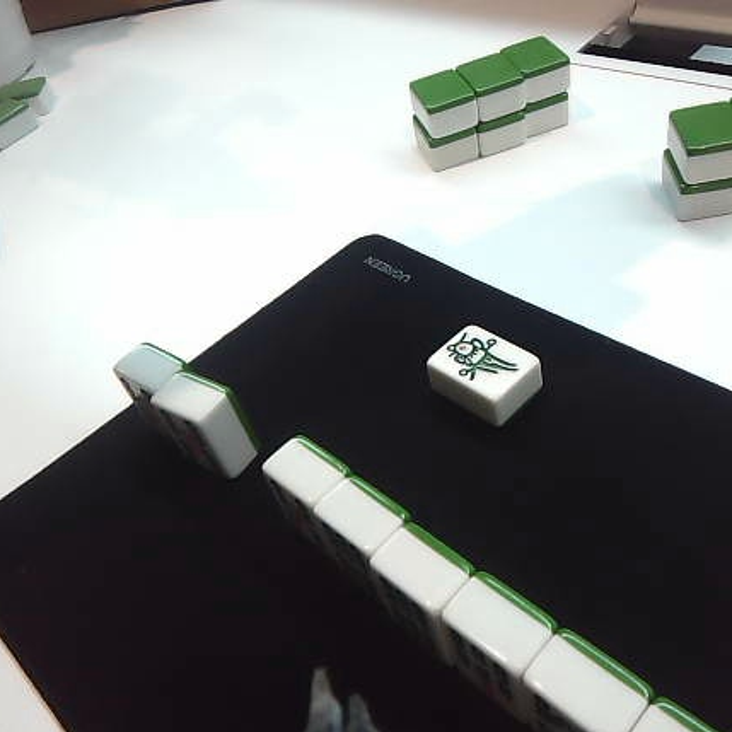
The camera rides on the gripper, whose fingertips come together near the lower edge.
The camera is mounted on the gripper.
### Give me the fingertip distance to the hand cards at [456, 616]. No need to be exact.
16cm

### you're the gripper. is the mahjong tile at [485, 369] less than 60cm from your fingertips? Return a boolean.
True

